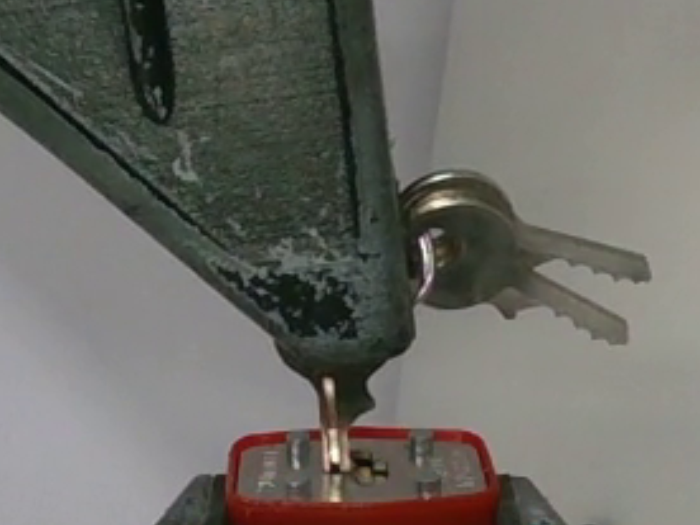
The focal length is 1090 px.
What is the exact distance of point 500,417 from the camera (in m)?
0.66

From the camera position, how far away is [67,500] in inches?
27.66

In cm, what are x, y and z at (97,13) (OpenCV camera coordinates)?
(-2.6, -2.5, 11.7)

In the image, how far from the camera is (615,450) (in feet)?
1.81

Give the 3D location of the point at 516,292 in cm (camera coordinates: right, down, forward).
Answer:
(2.0, 0.4, 13.0)

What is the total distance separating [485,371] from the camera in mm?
685

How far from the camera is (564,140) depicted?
651 millimetres

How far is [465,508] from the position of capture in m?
0.13

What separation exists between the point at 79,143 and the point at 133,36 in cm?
1.2

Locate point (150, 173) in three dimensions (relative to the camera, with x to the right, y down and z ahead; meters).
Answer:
(-0.021, -0.009, 0.119)

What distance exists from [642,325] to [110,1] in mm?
474

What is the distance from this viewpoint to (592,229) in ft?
2.00

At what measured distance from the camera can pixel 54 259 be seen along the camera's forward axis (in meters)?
0.71

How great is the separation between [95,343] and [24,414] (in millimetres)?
64

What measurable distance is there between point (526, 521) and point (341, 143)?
47 millimetres

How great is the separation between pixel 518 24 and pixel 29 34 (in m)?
0.64

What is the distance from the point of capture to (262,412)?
2.485 ft

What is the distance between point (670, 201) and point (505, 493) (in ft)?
1.48
